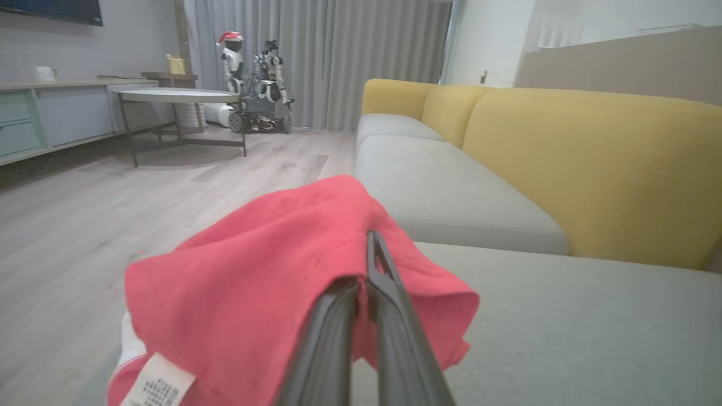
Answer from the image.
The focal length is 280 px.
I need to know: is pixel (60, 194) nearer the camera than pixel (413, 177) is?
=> No.
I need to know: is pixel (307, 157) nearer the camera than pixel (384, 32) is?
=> Yes.
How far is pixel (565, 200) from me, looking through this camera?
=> 0.78 m.
